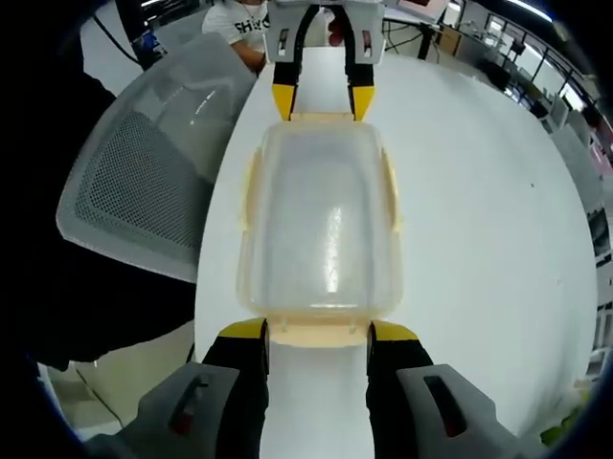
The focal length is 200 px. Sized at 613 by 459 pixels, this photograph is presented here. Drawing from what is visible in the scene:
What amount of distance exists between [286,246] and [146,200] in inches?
6.88

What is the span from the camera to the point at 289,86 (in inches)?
5.67

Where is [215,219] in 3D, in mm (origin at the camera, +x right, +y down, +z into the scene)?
(-118, -16, 223)

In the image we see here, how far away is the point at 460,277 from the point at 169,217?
34.8cm

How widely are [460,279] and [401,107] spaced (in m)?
0.296

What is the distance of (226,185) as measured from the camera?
0.239 metres

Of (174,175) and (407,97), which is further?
(407,97)

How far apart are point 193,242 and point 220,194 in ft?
0.230

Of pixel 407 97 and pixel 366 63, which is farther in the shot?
pixel 407 97

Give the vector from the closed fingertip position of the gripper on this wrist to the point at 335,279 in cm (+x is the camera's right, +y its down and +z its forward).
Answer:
(0.7, -1.4, 4.8)

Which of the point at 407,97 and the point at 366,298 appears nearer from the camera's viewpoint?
the point at 366,298

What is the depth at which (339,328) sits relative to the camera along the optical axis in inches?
4.33

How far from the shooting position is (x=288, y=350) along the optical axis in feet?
0.557

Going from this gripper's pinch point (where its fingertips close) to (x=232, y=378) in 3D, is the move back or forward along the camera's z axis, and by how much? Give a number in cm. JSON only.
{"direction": "back", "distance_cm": 7.4}

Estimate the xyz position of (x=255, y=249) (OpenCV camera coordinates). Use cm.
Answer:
(-5.7, 1.5, 18.8)

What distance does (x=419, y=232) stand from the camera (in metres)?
0.205

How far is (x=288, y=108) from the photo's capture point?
0.163m

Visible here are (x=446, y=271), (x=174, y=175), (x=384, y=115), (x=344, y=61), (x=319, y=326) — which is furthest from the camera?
(x=344, y=61)

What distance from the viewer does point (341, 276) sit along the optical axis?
0.177 m

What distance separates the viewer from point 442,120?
0.277 meters

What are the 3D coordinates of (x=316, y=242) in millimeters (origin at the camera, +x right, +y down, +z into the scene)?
(2, 9, 190)

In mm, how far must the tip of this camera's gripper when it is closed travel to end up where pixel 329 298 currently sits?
41

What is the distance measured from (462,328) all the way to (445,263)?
0.080m

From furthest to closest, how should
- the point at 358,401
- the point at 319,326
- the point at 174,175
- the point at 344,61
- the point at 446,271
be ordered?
the point at 344,61, the point at 174,175, the point at 446,271, the point at 358,401, the point at 319,326

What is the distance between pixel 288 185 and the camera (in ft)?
0.692

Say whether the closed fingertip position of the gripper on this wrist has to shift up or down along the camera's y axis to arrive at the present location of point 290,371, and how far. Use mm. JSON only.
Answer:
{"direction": "down", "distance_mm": 78}
